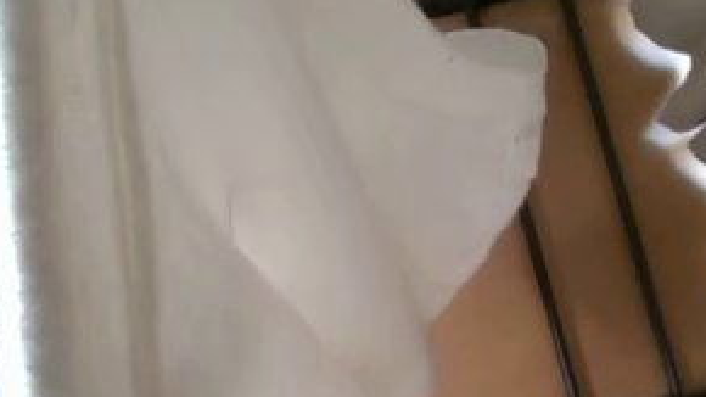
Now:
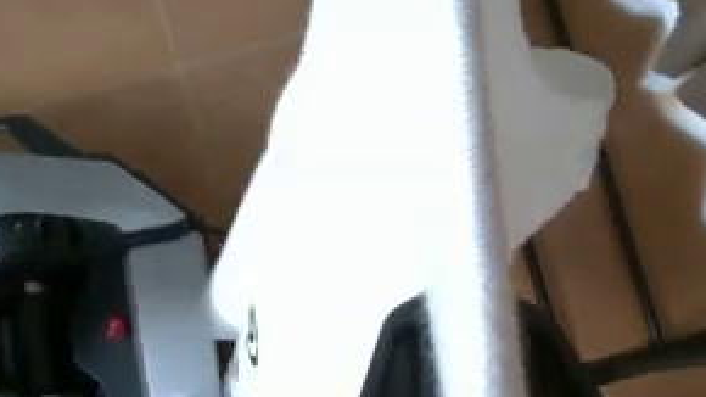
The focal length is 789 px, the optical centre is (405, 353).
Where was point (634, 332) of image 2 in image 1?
[653, 383]
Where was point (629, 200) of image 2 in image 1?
[653, 249]
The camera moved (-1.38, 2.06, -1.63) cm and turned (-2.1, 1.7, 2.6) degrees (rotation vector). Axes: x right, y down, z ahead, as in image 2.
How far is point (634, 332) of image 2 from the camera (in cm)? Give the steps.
Match in image 1: (653, 383)
Lens distortion: small
With the camera's turn undone = (653, 383) rotated by (2.1, -1.7, -2.6) degrees = (628, 343)
Disparity in y = 343 − 332 = 11 px
Pixels from centre = 343 − 353 = -10 px
Depth = (focal length × move down − pixels from centre × move ahead) ÷ disparity = (789 × 2.06 − (-10) × (-1.63)) ÷ 11 = (1625.34 − 16.3) ÷ 11 = 1609.04 ÷ 11 = 146.3 cm
